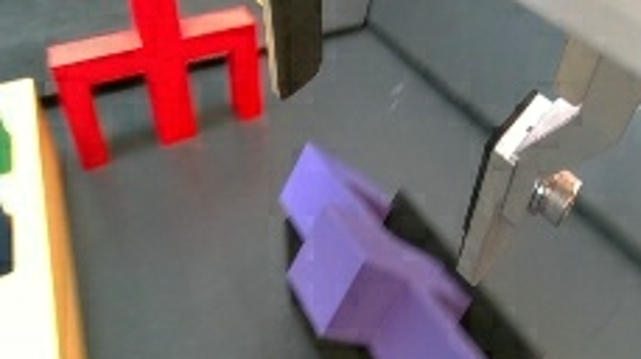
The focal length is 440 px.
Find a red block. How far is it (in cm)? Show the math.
Position in the image: (160, 46)
Opposite edges: (59, 87), (254, 24)
Span in pixels = sqrt((254 - 59)^2 + (87 - 24)^2) = 205 px
Real span: about 15.2 cm
Distance from the camera = focal length * real span / span in pixels = 440 * 15.2 / 205 = 32.6 cm
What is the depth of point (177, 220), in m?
0.32
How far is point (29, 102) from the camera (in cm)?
30.4
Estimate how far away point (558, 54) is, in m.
0.38
